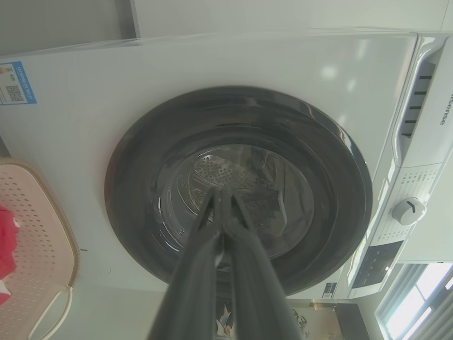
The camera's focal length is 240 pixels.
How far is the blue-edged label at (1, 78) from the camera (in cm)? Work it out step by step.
Physical span ≈ 6.8 cm
Edges: (0, 63), (5, 104)
Span in the image = √((5 − 0)² + (104 − 63)²) = 41 px
Distance = focal length × physical span ÷ span in the image = 240 × 6.8 ÷ 41 = 39.8 cm
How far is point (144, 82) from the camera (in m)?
0.355
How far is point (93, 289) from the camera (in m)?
0.759
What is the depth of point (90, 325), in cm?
73.8
